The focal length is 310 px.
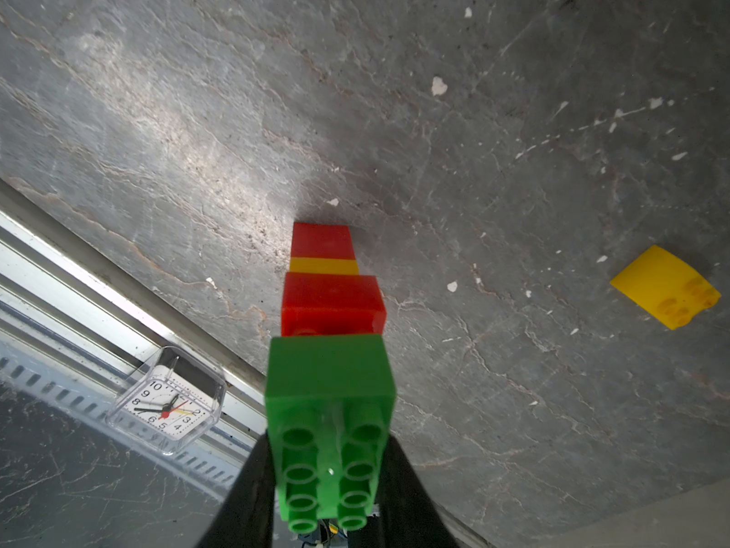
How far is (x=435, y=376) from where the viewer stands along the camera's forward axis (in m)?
0.258

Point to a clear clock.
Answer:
(166,400)

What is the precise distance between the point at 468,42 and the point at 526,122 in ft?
0.160

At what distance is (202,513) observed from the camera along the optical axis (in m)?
0.320

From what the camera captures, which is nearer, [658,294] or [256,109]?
[256,109]

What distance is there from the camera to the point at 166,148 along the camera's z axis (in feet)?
0.470

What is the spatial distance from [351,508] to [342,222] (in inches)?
5.03

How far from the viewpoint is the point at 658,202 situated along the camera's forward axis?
20.5 centimetres

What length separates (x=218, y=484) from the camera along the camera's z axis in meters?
0.296

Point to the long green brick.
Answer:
[329, 380]

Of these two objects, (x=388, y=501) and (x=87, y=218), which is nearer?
(x=388, y=501)

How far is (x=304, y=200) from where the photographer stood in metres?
0.168

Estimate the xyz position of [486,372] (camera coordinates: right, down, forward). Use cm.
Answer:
(9.7, 7.5, 26.3)

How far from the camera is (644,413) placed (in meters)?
0.324

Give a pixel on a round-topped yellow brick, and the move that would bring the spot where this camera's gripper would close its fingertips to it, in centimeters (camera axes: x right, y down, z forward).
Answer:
(665, 286), offset (19.8, -4.4, 12.2)

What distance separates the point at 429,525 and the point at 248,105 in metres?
0.160

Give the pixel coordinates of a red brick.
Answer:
(320, 242)

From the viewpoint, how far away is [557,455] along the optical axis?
346mm

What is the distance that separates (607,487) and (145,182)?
0.549m

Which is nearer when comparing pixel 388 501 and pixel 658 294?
pixel 388 501

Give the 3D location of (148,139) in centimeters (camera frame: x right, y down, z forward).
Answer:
(-10.7, -6.2, 14.0)
